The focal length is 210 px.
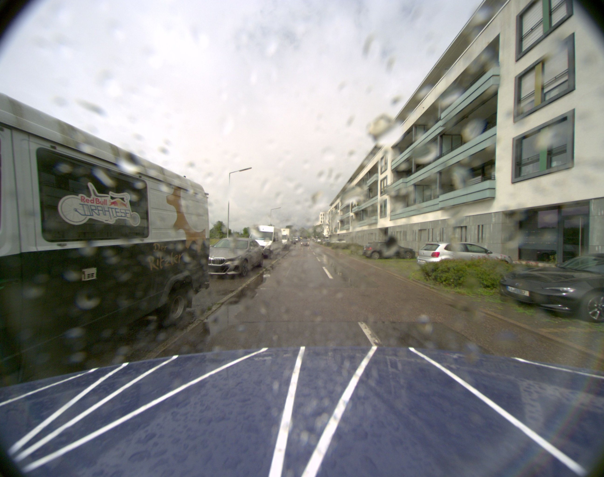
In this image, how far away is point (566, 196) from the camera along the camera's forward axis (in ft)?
32.2

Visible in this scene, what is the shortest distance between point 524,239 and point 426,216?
8913 millimetres

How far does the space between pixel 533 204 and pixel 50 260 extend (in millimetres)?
17305

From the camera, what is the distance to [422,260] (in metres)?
10.2

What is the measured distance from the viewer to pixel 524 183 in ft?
38.4

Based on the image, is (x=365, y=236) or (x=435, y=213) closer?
(x=435, y=213)

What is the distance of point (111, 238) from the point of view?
4595mm

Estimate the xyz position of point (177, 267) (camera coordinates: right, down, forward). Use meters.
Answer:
(-2.17, 0.47, 3.66)

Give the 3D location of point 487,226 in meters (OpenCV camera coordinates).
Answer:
(12.26, -0.97, 14.13)

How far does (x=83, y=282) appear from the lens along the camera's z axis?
2.06m

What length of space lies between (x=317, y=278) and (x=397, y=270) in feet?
16.9

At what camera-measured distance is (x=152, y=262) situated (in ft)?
10.0

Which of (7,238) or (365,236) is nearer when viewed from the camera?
(7,238)

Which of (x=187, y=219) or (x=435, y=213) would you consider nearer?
(x=187, y=219)

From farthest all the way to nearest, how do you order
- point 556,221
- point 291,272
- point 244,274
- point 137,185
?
point 556,221
point 291,272
point 244,274
point 137,185

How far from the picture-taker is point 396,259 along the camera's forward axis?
1646 cm

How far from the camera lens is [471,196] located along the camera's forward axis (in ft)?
48.7

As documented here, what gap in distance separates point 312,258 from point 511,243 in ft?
42.0

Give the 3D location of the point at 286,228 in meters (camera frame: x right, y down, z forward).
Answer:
(-2.23, -1.63, 28.53)

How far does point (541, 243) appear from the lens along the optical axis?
11.8 m

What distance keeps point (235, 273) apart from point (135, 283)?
16.1ft

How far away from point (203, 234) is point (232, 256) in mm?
3489

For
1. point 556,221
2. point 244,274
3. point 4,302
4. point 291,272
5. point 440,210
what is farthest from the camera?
point 440,210
